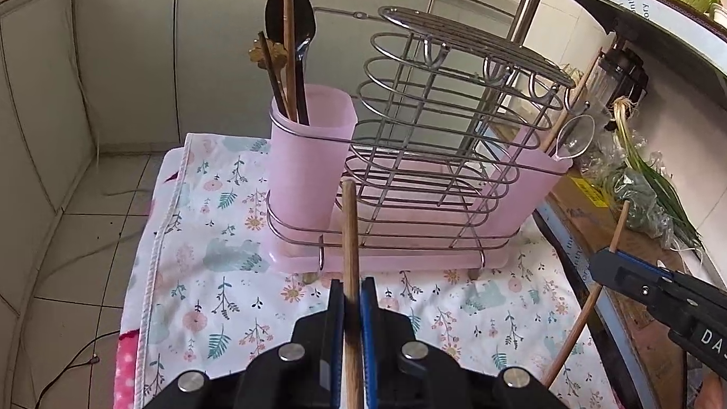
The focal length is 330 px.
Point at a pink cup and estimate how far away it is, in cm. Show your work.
Pixel: (307, 165)
Edges: (270, 161), (344, 164)
Size in pixels = √((344 - 270)² + (164 - 161)²) = 74 px
Physical size ≈ 5.5 cm
Depth = focal length × physical size / size in pixels = 330 × 5.5 / 74 = 24.5 cm
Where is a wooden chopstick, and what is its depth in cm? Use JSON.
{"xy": [354, 375], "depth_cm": 11.3}
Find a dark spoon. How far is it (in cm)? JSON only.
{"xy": [303, 12], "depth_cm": 19.3}
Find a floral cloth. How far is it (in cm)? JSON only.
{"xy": [216, 301], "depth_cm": 26.8}
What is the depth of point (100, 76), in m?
0.778
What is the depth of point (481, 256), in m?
0.329
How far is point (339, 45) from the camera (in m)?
0.940
